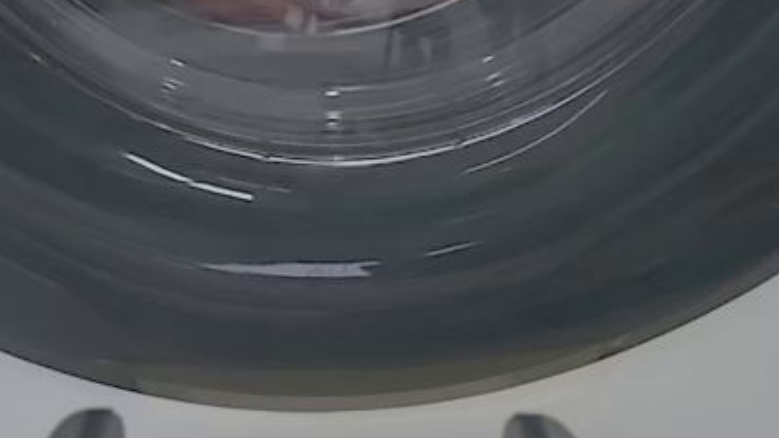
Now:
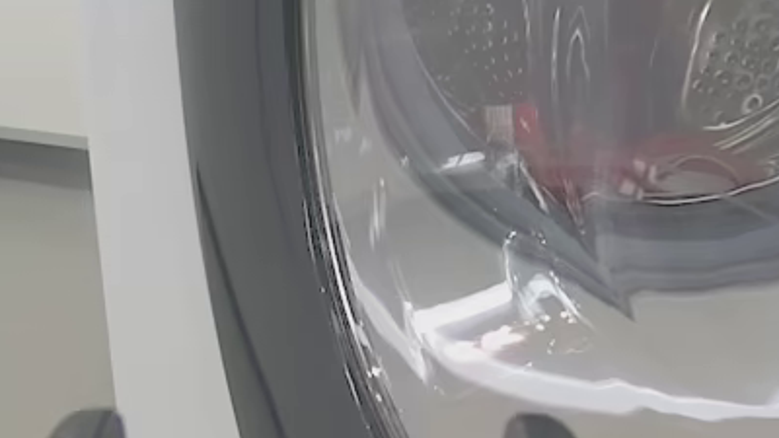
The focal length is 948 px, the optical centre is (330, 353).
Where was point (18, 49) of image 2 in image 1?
out of view
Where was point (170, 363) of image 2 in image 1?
out of view
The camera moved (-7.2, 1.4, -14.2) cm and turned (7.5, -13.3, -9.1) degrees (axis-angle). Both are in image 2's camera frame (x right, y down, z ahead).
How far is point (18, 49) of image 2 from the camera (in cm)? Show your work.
Same point in image 1: out of view, so can't triangulate
Depth: about 110.6 cm
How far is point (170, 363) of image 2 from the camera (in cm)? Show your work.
Same point in image 1: out of view, so can't triangulate
Depth: about 54.0 cm
